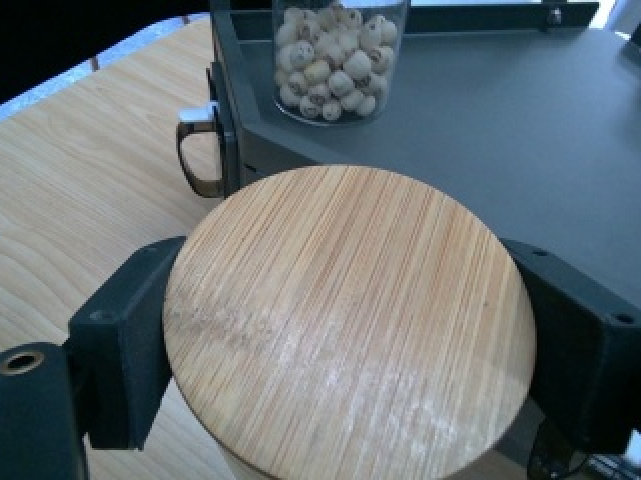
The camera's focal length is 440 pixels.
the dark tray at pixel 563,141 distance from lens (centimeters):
23.7
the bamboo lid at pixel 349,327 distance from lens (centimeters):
6.6
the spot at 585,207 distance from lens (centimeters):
20.3
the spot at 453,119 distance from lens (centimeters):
24.1
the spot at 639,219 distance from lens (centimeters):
20.1
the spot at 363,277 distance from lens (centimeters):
7.1
